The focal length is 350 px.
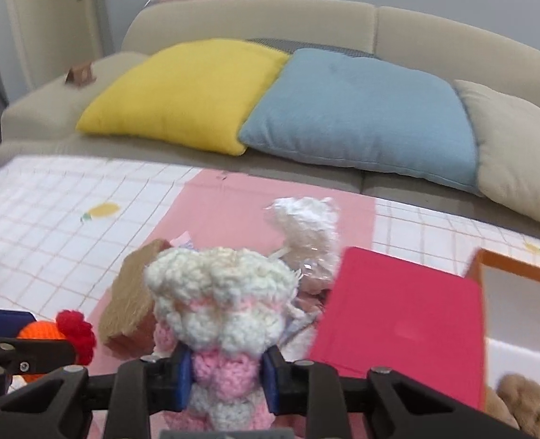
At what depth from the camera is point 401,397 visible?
0.08 m

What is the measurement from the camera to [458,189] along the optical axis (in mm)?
557

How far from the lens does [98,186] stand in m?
0.58

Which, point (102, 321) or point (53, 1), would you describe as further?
point (53, 1)

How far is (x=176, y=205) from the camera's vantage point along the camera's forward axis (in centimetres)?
52.7

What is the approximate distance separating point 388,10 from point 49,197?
1178 mm

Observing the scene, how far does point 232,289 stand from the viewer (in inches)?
4.56

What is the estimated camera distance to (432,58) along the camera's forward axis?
1012mm

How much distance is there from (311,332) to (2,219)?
57.6 centimetres

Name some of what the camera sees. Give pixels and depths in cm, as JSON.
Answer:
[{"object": "brown plush", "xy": [518, 402], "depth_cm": 21.2}, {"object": "red box", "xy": [405, 317], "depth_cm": 22.4}]

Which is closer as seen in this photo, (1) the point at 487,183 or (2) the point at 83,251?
(2) the point at 83,251

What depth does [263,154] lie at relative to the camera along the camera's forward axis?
65.7 cm

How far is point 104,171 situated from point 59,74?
7.918 feet

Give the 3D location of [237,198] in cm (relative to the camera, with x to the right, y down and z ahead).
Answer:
(-4.8, -3.1, 53.1)

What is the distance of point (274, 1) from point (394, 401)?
53.84 inches

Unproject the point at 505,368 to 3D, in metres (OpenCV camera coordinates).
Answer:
(0.267, 0.151, 0.304)

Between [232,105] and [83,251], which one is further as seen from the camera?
[232,105]

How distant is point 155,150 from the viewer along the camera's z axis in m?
0.69
